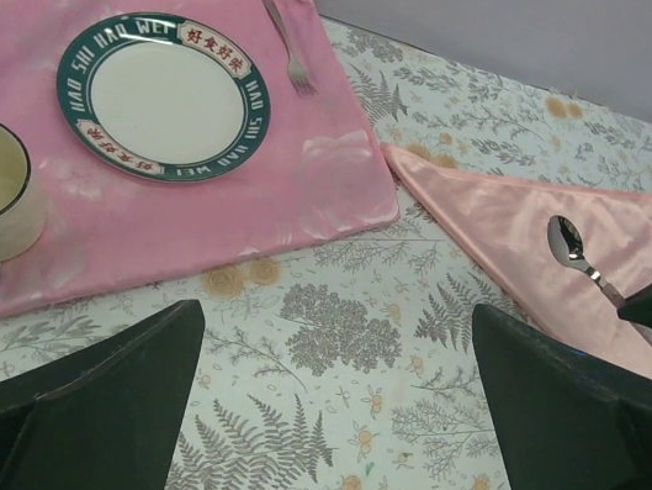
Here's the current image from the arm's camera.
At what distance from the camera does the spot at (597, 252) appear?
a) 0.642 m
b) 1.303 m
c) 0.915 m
a)
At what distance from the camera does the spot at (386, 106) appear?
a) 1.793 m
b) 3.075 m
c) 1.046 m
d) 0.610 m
d)
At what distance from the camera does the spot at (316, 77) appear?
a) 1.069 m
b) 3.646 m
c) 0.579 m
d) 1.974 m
c)
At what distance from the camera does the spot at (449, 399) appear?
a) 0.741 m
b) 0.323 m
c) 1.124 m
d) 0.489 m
d)
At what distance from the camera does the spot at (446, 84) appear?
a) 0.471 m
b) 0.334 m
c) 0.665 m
c)
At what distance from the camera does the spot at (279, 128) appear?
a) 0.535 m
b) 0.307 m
a)
